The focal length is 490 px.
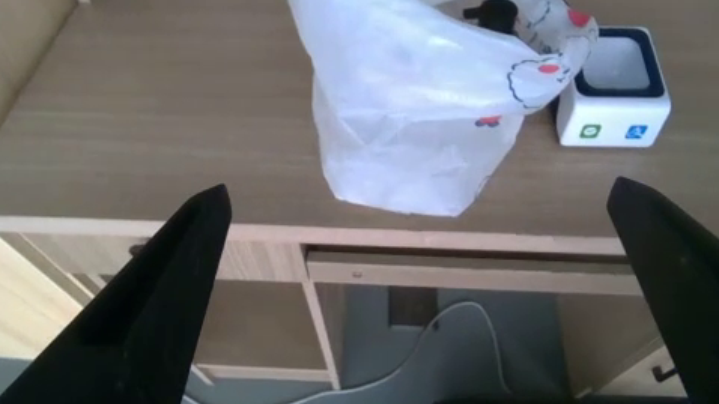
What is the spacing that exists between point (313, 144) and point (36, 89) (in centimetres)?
31.8

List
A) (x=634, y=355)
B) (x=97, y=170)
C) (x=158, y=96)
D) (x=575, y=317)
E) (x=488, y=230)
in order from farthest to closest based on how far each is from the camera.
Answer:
1. (x=575, y=317)
2. (x=634, y=355)
3. (x=158, y=96)
4. (x=97, y=170)
5. (x=488, y=230)

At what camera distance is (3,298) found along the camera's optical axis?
2.459 ft

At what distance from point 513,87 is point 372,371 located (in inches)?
32.25

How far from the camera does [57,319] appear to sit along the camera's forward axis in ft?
2.635

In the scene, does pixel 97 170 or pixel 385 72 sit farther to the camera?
pixel 97 170

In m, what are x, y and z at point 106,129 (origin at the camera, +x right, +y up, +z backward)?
(-0.260, 0.073, -0.519)

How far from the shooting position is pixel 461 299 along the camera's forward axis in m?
1.148

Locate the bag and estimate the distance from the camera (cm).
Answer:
[402,75], 34.7 cm

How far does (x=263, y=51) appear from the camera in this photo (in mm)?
589

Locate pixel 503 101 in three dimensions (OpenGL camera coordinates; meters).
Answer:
(0.107, 0.075, -0.375)

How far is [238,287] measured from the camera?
106.5 cm

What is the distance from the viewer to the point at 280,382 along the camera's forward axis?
40.94 inches

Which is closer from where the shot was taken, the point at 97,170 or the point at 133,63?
the point at 97,170

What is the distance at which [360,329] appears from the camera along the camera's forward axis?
1107mm

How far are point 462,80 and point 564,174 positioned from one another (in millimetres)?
189

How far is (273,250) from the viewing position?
51.4 cm

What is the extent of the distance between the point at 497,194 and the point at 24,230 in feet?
1.454
